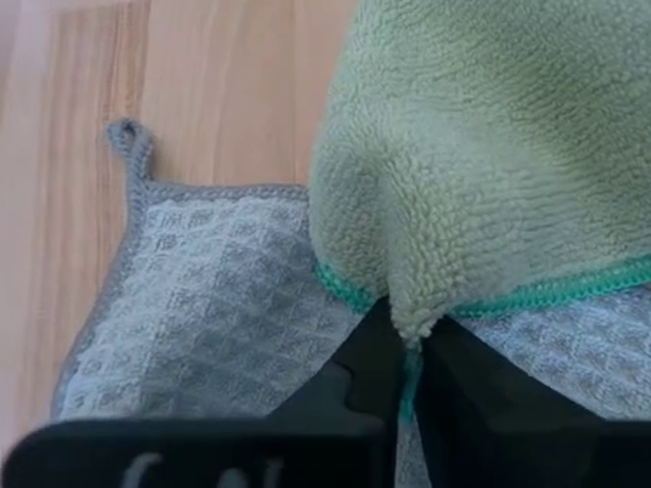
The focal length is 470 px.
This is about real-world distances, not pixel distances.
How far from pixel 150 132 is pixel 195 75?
2.1cm

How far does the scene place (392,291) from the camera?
94 mm

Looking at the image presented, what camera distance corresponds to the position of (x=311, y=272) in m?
0.108

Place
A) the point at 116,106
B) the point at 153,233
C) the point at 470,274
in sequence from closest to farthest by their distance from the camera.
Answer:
the point at 470,274, the point at 153,233, the point at 116,106

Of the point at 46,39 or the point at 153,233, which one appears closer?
the point at 153,233

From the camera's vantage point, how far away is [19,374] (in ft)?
0.418

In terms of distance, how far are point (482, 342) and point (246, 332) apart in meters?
0.050

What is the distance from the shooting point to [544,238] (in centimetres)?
9.7

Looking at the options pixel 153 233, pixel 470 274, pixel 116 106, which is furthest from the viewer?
pixel 116 106

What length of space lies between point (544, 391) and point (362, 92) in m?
0.075

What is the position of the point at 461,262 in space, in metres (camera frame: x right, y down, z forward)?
(0.027, 0.004, 0.090)

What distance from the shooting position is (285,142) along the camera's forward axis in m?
0.127

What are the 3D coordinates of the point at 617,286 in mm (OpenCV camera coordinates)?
(65, 10, 98)

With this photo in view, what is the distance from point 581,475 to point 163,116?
133 mm

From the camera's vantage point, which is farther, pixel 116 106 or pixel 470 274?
pixel 116 106

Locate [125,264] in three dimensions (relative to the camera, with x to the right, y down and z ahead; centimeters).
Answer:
(-4.6, 0.5, 11.1)

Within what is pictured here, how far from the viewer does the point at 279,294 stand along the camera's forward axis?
0.342 ft

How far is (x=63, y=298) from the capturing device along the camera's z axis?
0.130m

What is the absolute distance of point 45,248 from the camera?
135 mm

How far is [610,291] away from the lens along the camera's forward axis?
9.9 centimetres

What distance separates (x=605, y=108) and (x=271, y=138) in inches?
3.27

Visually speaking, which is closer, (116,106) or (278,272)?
(278,272)
